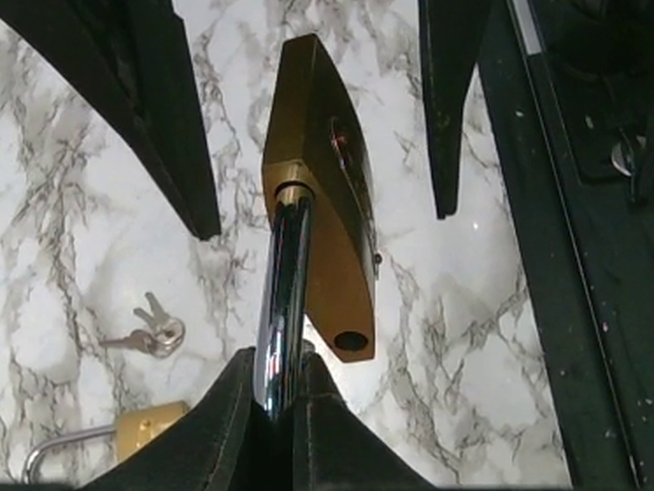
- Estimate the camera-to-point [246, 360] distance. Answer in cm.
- 13.7 centimetres
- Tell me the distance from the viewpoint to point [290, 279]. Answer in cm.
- 12.2 centimetres
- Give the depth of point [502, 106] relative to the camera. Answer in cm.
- 49.8 centimetres
